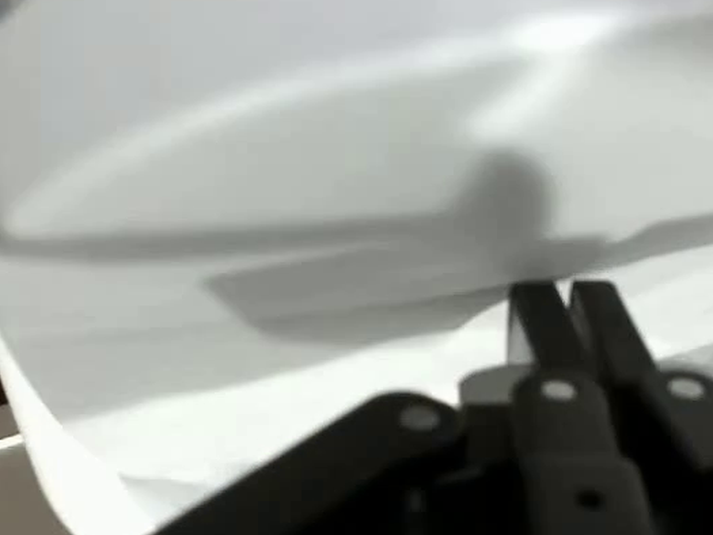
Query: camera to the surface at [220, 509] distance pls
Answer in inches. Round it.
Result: 4 in or so.
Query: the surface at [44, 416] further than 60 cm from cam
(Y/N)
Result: N
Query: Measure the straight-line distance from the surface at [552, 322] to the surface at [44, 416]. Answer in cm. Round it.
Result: I get 21 cm.
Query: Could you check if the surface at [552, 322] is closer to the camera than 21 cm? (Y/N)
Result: Y
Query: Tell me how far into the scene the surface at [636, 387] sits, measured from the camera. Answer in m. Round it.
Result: Maybe 0.13 m.
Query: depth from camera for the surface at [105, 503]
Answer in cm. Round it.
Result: Maybe 33 cm.
